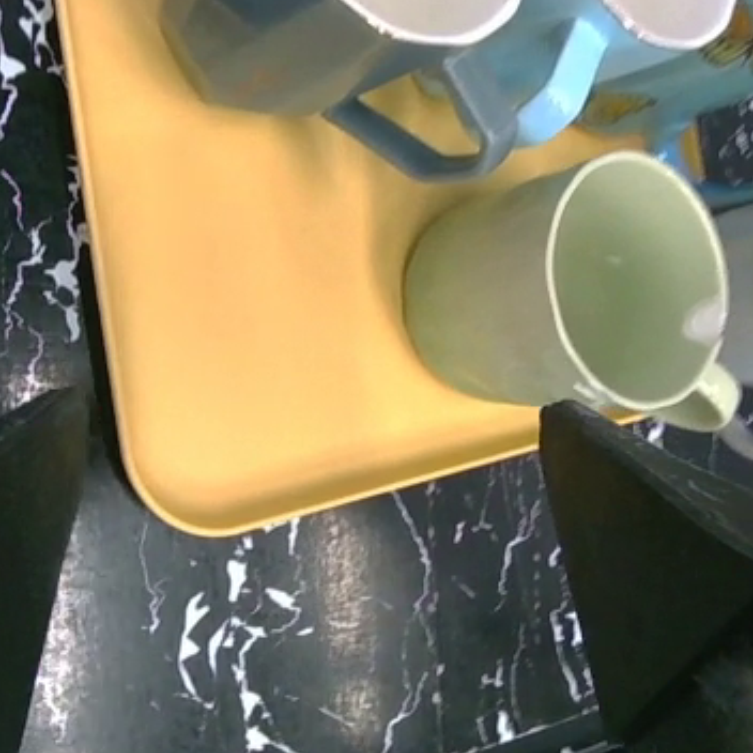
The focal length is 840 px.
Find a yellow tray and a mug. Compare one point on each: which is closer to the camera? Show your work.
Yellow tray: pixel (274, 394), depth ~ 30.5 cm
Mug: pixel (574, 283), depth ~ 34.0 cm
Comparison: 30.5 < 34.0
Closer: yellow tray
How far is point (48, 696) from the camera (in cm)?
26.2
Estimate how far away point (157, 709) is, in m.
0.28
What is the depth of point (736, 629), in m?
0.08
